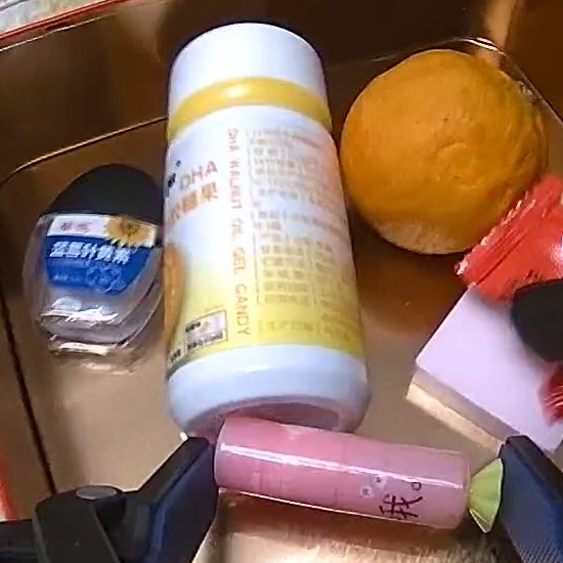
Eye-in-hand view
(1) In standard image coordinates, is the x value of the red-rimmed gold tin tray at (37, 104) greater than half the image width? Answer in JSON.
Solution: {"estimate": "no"}
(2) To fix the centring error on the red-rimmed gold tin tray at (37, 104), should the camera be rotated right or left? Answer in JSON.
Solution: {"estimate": "left"}
